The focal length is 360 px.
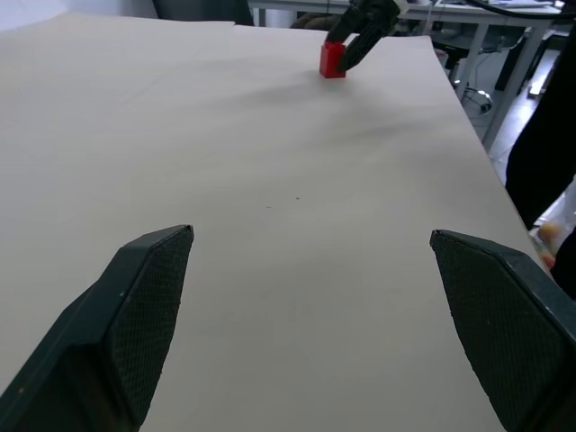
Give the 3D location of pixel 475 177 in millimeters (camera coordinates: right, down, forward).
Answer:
(167, -35, 314)

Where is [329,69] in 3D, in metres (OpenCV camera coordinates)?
(0.059, -0.209, 0.500)

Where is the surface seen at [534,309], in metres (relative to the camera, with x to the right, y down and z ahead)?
(0.044, 0.016, 0.062)

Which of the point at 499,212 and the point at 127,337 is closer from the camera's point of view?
the point at 127,337

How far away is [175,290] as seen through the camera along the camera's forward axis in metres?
0.09

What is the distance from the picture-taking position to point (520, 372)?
0.212 ft

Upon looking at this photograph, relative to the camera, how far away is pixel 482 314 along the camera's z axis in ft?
0.25

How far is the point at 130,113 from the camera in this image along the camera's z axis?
1.333ft

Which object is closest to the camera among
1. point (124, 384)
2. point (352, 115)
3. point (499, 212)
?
point (124, 384)

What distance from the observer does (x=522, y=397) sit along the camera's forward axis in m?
0.06

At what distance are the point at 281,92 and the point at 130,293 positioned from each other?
438mm

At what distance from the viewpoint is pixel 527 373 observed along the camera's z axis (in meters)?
0.06

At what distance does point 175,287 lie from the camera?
85 mm

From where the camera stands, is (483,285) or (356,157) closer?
(483,285)

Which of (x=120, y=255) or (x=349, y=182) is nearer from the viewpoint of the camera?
(x=120, y=255)

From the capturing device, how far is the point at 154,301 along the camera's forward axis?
0.237ft

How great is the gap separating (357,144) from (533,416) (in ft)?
1.03

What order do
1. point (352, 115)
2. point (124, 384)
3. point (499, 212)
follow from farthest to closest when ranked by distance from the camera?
point (352, 115), point (499, 212), point (124, 384)

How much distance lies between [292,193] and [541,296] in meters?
0.23

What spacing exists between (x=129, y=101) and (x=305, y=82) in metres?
0.23

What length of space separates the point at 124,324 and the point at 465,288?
2.92 inches

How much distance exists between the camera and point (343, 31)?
477 millimetres

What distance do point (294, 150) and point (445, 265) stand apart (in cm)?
25.9
